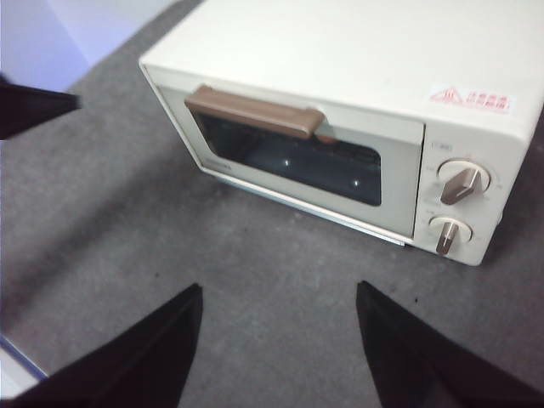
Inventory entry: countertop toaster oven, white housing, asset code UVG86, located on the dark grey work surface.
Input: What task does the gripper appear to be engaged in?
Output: The gripper appears to be approaching a toaster oven, possibly to operate it.
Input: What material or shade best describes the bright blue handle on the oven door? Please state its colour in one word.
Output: Brown
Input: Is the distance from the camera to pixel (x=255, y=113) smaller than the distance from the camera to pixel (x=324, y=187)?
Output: Yes
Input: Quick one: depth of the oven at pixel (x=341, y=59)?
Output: 32.3 cm
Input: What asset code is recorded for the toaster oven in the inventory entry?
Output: The recorded asset code is UVG86.
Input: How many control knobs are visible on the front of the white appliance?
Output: There are two control knobs visible.
